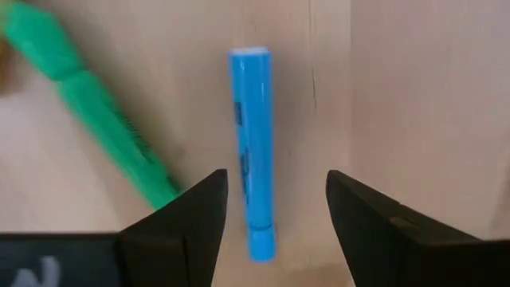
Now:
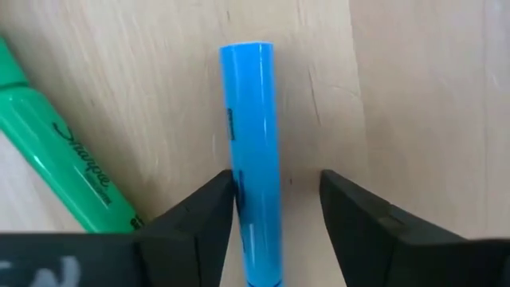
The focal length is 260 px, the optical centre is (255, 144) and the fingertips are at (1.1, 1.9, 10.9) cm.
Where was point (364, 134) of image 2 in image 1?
[351, 123]
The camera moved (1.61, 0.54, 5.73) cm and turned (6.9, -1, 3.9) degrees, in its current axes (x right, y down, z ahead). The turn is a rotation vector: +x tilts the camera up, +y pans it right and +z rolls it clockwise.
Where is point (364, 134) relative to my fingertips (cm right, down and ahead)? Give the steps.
Same point in image 1: (351, 123)
Lens distortion: small
With the camera's turn undone = (351, 123) rotated by (-6.9, 1, -3.9) degrees = (355, 148)
Shift in y = 148 − 134 = 14 px
Pixels from centre = 148 − 144 = 4 px
Depth = (focal length × move down − pixels from centre × move ahead) ÷ shift = (260 × 0.54 − 4 × 5.73) ÷ 14 = (140.4 − 22.92) ÷ 14 = 117.48 ÷ 14 = 8.4 cm
Right of the camera = (x − centre x) × depth ÷ focal length = (364 − 255) × 8.4 ÷ 260 = 3.5 cm
Down from the camera = (y − centre y) × depth ÷ focal length = (134 − 144) × 8.4 ÷ 260 = -0.3 cm
From the fingertips = (right, down, depth) − fingertips = (3.5, -0.3, 8.4) − (1.1, 1.9, 10.9) = (2.4, -2.2, -2.5) cm
Would closing now pinch that exact spot? no
